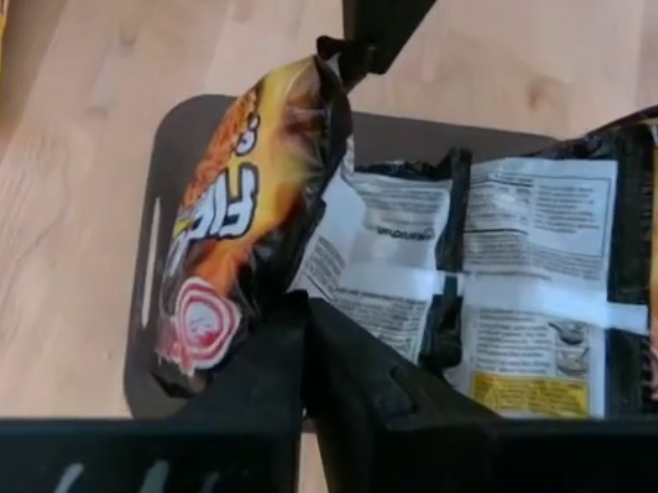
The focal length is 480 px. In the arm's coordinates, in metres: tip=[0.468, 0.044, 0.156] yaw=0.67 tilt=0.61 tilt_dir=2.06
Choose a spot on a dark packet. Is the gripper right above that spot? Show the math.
Dark packet: pixel (237, 230)
Going straight down, the gripper lands at: (247, 339)
Offset right in the picture: about -0.017 m
Offset up in the picture: about 0.021 m
Picture right, in the arm's axes = (cos(yaw), sin(yaw)) = (cos(0.67), sin(0.67)) = (0.784, 0.621)
Picture up, in the arm's axes = (-sin(yaw), cos(yaw)) = (-0.621, 0.784)
Move = offset right * picture right + offset up * picture up = -0.017 * (0.784, 0.621) + 0.021 * (-0.621, 0.784) = (-0.026, 0.006) m
Target = tip + move = (0.468, 0.044) + (-0.026, 0.006) = (0.442, 0.050) m
Distance to move = sqrt((-0.026)^2 + 0.006^2) = 0.027 m
Lined up (within 0.02 m)? 0.027 >= 0.02, so no
